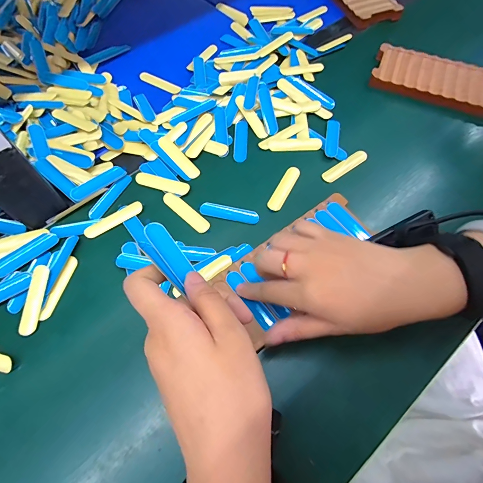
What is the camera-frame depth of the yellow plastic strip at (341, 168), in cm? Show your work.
Edge pixels: (323, 180), (366, 152)
Real size across the line of sight ≈ 5.8 cm
Size in the image = √((366 − 323)² + (180 − 152)²) = 51 px
Focal length ≈ 310 px
Depth = focal length × real size ÷ size in the image = 310 × 5.8 ÷ 51 = 35.3 cm
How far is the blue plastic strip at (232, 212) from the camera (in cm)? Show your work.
Edge pixels: (199, 207), (259, 219)
Real size across the line of sight ≈ 6.4 cm
Size in the image = √((259 − 199)² + (219 − 207)²) = 61 px
Depth = focal length × real size ÷ size in the image = 310 × 6.4 ÷ 61 = 32.5 cm
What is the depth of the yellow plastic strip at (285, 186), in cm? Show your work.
Edge pixels: (296, 167), (271, 210)
Real size across the line of sight ≈ 5.5 cm
Size in the image = √((296 − 271)² + (210 − 167)²) = 50 px
Depth = focal length × real size ÷ size in the image = 310 × 5.5 ÷ 50 = 34.1 cm
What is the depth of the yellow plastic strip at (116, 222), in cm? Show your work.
Edge pixels: (84, 236), (142, 205)
Real size across the line of sight ≈ 6.8 cm
Size in the image = √((142 − 84)² + (236 − 205)²) = 66 px
Depth = focal length × real size ÷ size in the image = 310 × 6.8 ÷ 66 = 31.9 cm
